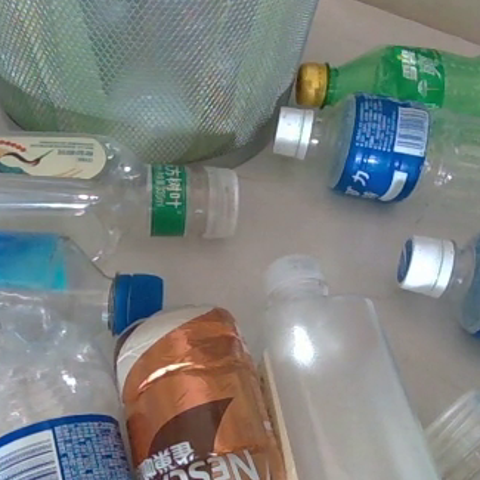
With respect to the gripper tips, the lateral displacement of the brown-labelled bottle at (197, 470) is 1.1 centimetres to the left.
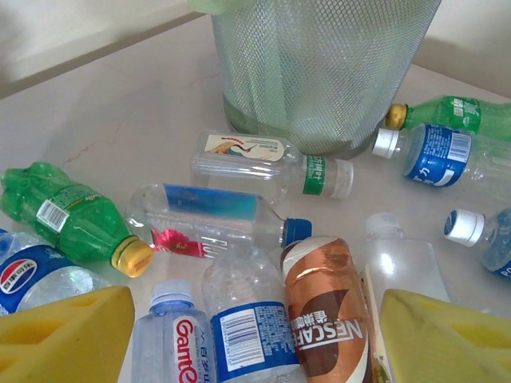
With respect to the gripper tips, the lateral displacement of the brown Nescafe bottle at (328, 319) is 4.7 centimetres to the right.
